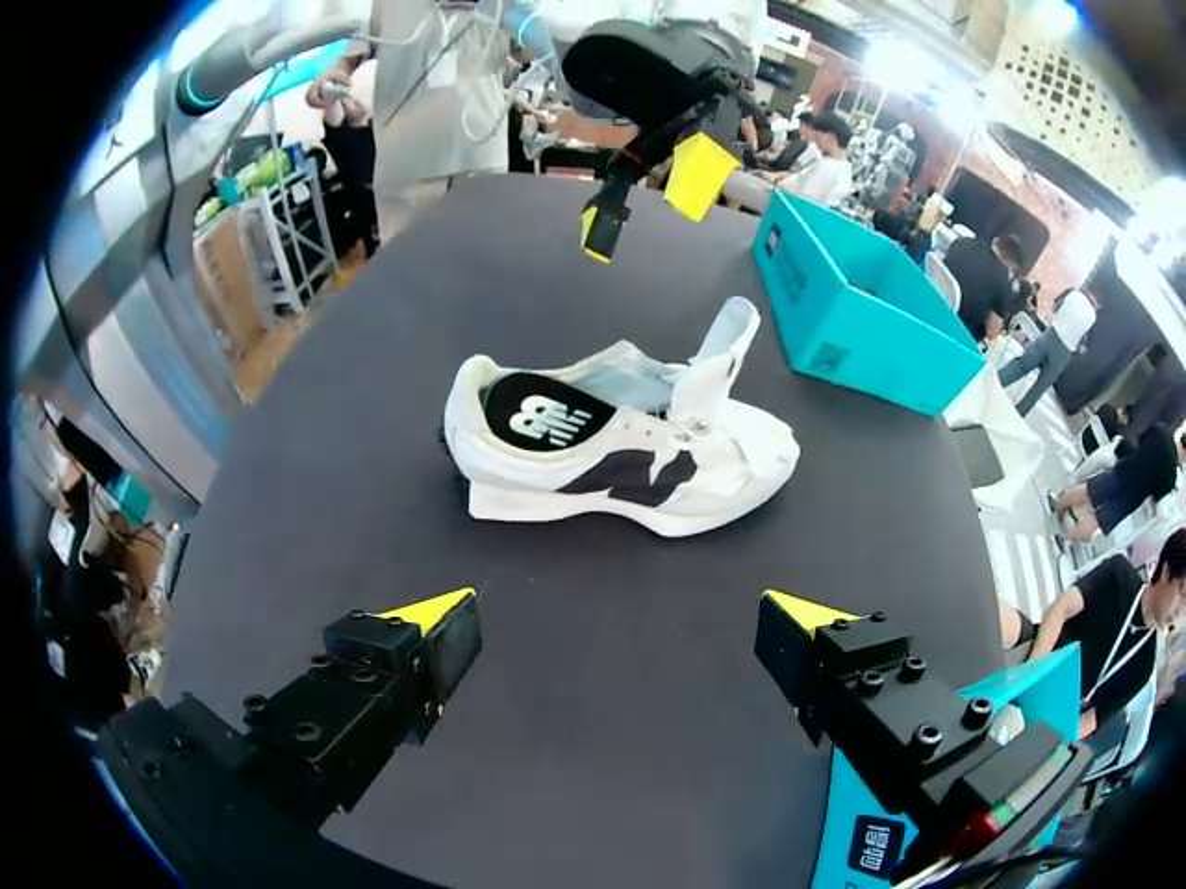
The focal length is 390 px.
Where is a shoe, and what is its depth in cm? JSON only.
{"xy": [643, 439], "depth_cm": 24.3}
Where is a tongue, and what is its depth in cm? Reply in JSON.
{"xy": [701, 388], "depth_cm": 21.1}
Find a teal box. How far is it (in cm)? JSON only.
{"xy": [862, 319], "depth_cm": 36.9}
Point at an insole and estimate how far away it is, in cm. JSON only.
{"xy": [532, 412], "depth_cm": 26.1}
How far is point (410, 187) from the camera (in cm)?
70.4
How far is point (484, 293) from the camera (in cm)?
44.7
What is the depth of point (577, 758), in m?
0.208
